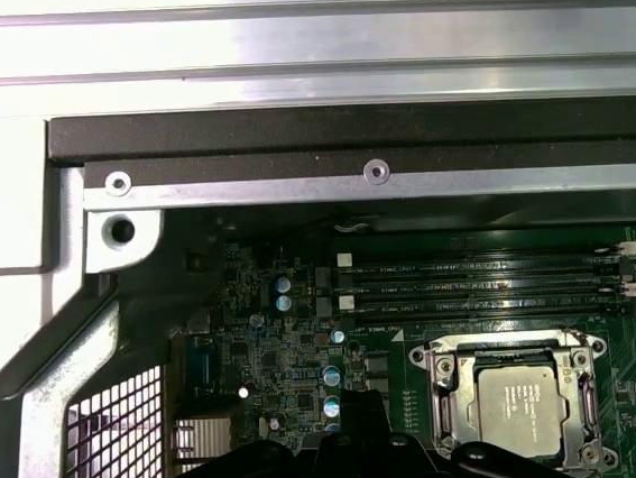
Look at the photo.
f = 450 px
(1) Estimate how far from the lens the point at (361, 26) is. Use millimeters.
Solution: 270mm, roughly.
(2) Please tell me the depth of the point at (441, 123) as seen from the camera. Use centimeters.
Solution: I'd estimate 8.5cm.
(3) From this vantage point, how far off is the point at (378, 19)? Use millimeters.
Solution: Maybe 270mm.
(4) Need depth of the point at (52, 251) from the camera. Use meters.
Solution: Roughly 0.086m from the viewpoint.
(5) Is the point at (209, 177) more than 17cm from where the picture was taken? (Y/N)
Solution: N
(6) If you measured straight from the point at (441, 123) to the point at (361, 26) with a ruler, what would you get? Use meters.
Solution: ~0.214m
